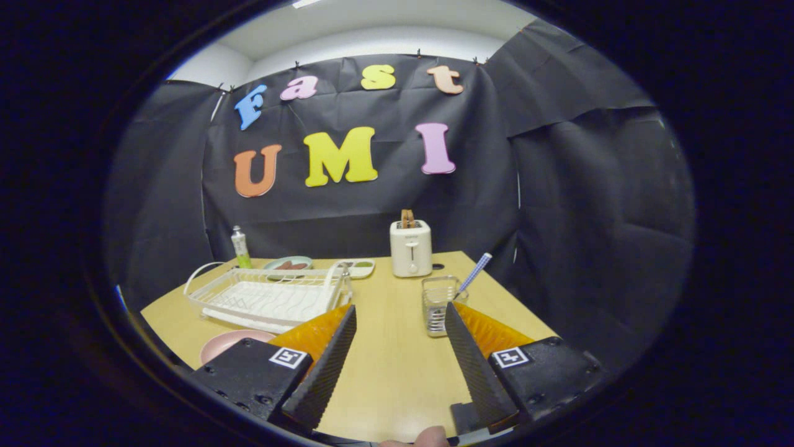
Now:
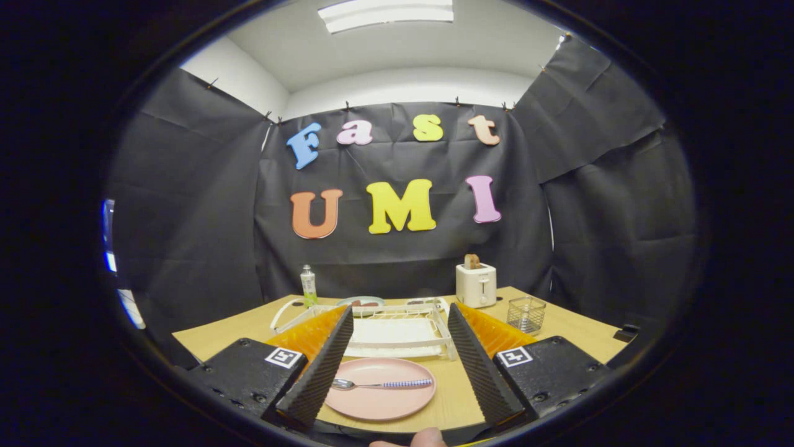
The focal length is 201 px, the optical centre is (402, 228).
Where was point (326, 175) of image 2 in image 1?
[267, 132]
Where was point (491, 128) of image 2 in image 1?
[454, 78]
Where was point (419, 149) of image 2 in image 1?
[365, 98]
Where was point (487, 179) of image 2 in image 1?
[442, 127]
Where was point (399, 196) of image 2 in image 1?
[338, 145]
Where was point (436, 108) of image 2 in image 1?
[392, 60]
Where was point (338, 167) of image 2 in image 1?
[279, 122]
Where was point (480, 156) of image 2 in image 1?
[437, 104]
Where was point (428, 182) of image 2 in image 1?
[370, 130]
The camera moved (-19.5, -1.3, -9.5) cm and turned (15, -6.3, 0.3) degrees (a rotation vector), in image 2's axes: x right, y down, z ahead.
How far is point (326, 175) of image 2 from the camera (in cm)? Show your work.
Same point in image 1: (267, 132)
Lens distortion: too large to triangulate
Depth by eye: about 105.2 cm
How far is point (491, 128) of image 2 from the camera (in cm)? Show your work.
Same point in image 1: (454, 78)
Lens distortion: too large to triangulate
Depth by eye: about 110.3 cm
